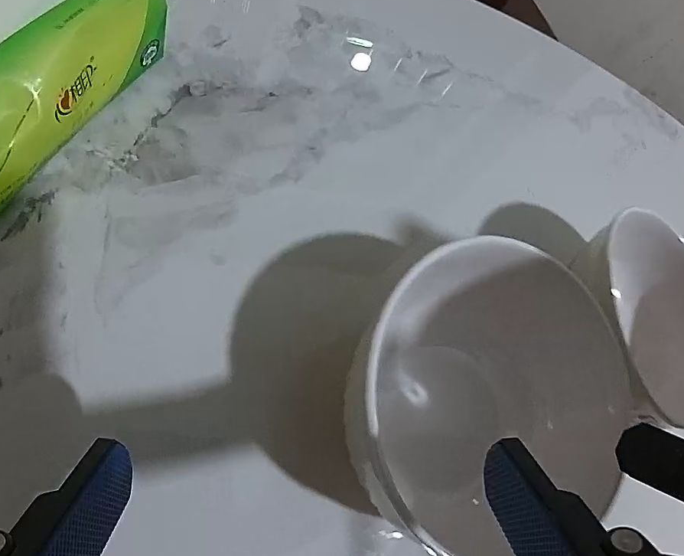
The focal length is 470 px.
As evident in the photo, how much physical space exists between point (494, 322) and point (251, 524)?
124mm

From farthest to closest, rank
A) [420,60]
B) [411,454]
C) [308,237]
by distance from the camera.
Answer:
[420,60], [308,237], [411,454]

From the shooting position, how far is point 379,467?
0.403 ft

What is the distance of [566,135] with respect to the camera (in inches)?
12.44

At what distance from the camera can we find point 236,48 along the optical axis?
9.45 inches

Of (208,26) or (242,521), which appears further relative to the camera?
(208,26)

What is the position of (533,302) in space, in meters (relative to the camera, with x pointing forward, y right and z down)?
(0.177, 0.076, 0.009)

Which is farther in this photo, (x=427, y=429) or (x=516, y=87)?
(x=516, y=87)

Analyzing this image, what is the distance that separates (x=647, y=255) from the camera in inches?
9.15

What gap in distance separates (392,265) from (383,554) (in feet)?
0.413

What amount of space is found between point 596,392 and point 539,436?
3.2 cm

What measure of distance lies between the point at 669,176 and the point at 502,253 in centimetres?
34.8

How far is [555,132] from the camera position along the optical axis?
312 mm

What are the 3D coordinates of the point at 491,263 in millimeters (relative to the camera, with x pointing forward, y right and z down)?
(164, 54, -6)

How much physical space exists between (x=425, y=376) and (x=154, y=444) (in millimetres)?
113

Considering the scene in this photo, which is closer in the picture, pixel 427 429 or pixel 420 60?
pixel 427 429

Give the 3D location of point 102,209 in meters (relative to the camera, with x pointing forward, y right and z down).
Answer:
(0.180, -0.101, -0.030)

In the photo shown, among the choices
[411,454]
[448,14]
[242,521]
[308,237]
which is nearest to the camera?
[242,521]

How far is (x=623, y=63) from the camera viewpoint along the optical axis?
39.10 inches

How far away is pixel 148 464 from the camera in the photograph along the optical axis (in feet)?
0.492

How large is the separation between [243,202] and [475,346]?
119mm

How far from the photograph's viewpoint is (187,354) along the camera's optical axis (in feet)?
0.560

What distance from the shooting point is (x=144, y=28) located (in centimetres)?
17.9
